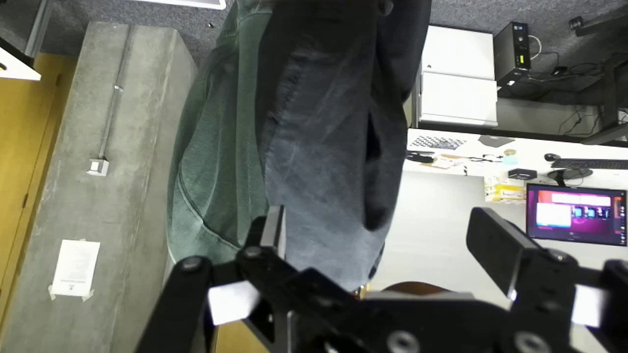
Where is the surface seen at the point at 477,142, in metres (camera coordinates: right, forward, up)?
(0.947, 1.886, 0.189)

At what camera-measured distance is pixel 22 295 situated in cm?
184.6

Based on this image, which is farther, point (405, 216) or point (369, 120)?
point (405, 216)

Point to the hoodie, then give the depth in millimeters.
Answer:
[329, 147], 170 millimeters

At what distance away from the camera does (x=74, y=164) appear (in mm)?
2013

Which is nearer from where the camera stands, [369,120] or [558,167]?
[369,120]

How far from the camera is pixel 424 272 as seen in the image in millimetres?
2498

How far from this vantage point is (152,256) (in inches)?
85.52

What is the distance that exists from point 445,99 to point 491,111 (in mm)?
271

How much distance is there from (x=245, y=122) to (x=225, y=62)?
10.7 centimetres

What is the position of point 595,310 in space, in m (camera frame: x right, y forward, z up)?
(0.091, 0.106, -0.043)

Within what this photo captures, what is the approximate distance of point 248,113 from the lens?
418mm

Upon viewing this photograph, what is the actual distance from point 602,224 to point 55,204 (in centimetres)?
337.3

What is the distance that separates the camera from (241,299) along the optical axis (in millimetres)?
110

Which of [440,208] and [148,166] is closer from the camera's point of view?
[148,166]

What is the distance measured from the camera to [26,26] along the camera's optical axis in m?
2.32

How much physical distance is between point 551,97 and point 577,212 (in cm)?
97.6

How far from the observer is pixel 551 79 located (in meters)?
2.34
